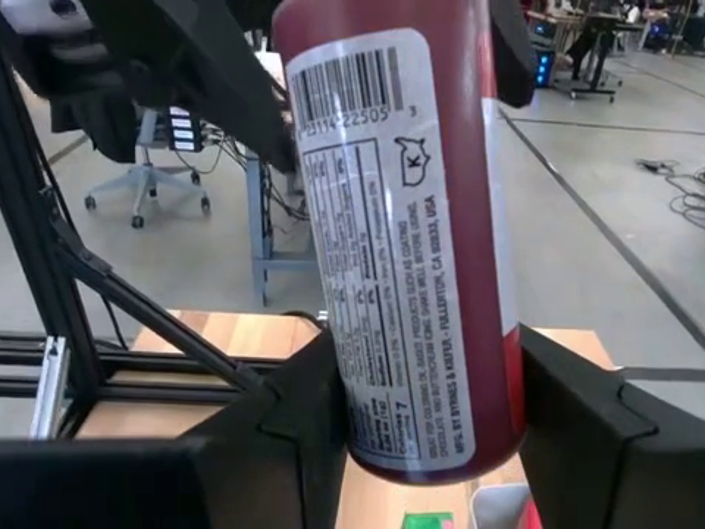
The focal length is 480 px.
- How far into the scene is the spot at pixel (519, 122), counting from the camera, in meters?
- 4.781 meters or so.
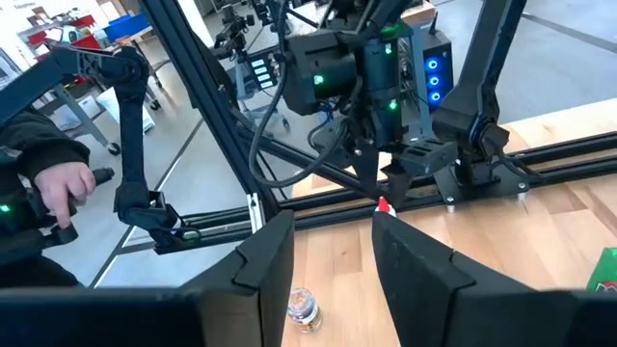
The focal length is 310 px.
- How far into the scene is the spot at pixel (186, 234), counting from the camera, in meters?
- 0.669 meters or so.
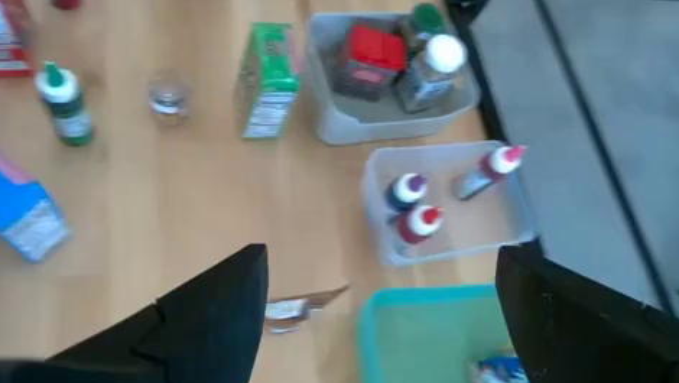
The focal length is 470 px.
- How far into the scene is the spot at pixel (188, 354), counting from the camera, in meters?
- 0.065 meters or so.
